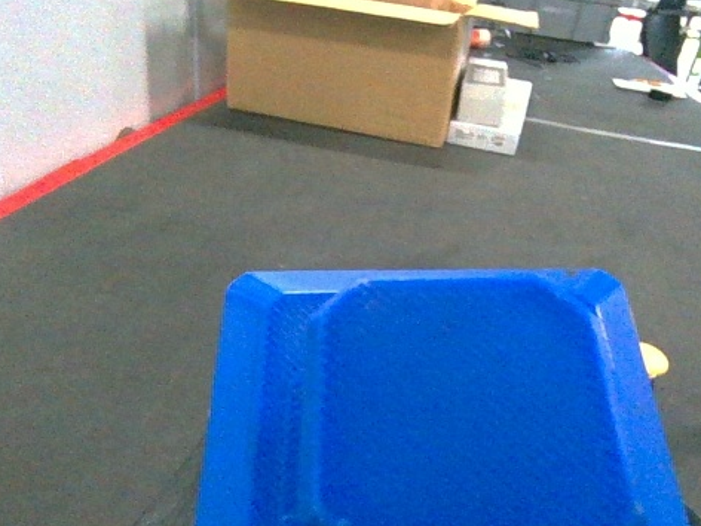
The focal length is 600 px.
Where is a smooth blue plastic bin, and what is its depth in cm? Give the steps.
Location: (447, 446)
Edges: (205, 445), (666, 445)
Apparent size = 666 − 205 = 461 px
Actual size ≈ 5.1 cm
Depth = focal length × actual size / apparent size = 600 × 5.1 / 461 = 6.6 cm
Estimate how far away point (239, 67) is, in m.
1.21
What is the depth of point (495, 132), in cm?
120.5
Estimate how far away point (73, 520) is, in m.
0.41
